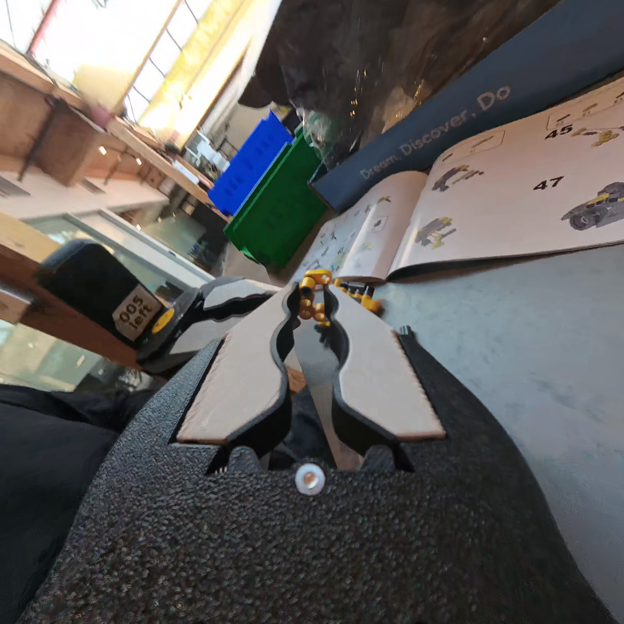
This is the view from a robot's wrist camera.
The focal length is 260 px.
Relative to the camera, the surface at (474, 80) sits at a depth of 19.2 cm.
The grey table at (506, 337) sits 12.8 cm from the camera.
Straight-line distance, the grey table at (506, 337) to the open white instruction booklet at (489, 202): 9.7 cm.
The z-distance from the camera to the open white instruction booklet at (489, 202) is 17.2 cm.
From the lens, the surface at (257, 70) is about 29.4 cm away.
The distance from the camera to the surface at (42, 280) comes out to 16.7 cm.
The distance from the surface at (12, 281) to the surface at (467, 356) is 95.0 cm.
